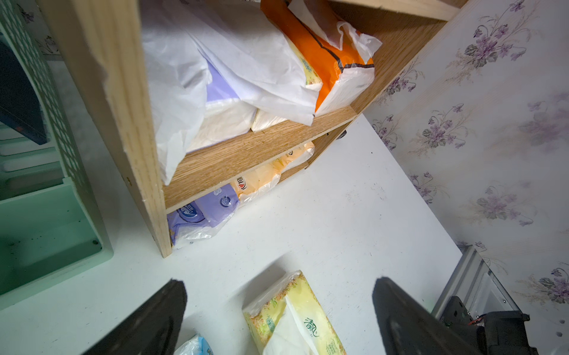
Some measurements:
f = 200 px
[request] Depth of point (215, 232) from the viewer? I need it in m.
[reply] 0.267 meters.
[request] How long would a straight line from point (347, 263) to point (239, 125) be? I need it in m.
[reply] 0.345 meters or so.
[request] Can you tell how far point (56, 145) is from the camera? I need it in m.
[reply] Approximately 0.210 meters.
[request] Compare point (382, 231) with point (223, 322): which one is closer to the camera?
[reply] The nearer one is point (223, 322).
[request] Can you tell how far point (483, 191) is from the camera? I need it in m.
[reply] Somewhere near 0.563 meters.
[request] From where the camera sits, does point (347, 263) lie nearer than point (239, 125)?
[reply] no
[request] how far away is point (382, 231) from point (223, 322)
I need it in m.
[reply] About 0.389 meters, straight-line.
